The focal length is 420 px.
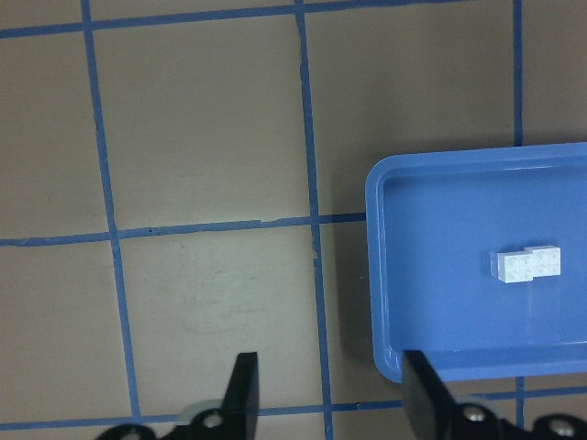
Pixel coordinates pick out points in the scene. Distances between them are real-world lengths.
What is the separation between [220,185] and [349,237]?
0.542 ft

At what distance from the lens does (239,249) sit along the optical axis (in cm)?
50.8

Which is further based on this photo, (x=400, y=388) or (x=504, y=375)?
(x=400, y=388)

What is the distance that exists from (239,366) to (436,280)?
1.352 ft

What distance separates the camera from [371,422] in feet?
1.745

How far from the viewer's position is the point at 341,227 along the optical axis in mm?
505

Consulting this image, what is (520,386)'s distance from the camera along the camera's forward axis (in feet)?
1.723

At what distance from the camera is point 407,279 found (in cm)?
50.9

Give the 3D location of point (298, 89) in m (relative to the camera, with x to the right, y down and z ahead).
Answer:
(0.001, -0.149, 0.487)

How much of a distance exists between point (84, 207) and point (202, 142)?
161 mm

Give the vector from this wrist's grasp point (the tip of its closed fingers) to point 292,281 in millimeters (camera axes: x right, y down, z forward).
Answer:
(-18, 17, 352)

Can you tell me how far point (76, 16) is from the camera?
1.573 ft

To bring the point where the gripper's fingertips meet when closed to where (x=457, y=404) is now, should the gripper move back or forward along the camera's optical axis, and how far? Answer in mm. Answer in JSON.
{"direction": "back", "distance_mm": 44}

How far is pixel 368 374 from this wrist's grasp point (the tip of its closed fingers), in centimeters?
39.6

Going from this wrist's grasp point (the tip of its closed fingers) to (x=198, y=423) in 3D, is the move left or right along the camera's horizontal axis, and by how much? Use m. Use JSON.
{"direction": "left", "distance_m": 0.037}

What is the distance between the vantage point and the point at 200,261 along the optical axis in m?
0.510

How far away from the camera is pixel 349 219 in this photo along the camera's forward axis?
50.3cm

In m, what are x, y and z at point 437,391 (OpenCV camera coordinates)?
(0.041, 0.050, 0.123)

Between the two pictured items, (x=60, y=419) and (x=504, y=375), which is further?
(x=60, y=419)

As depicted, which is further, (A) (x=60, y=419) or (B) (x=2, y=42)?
(A) (x=60, y=419)

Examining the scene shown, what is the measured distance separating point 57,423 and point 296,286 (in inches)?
13.92

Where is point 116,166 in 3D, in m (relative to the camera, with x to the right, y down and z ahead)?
(-0.212, -0.062, 0.498)

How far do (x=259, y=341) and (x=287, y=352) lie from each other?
38 millimetres

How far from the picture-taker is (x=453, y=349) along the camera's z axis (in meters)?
0.519

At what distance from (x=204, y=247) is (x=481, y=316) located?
1.132 ft
